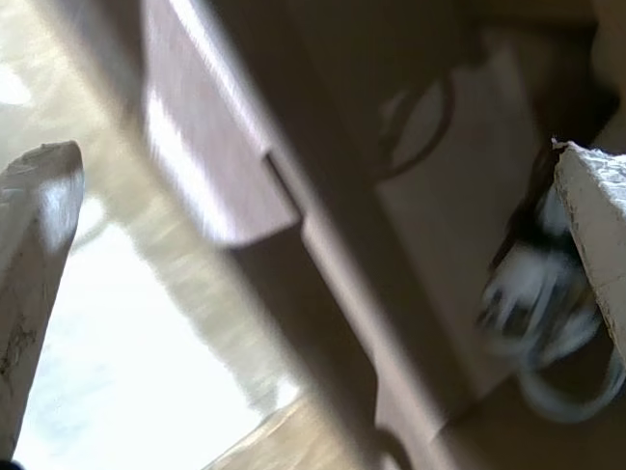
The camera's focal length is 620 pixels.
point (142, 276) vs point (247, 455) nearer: point (142, 276)
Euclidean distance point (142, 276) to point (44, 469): 8 in
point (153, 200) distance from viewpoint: 22 in
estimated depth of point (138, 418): 24 in
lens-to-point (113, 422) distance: 24 in
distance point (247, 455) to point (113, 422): 6 in
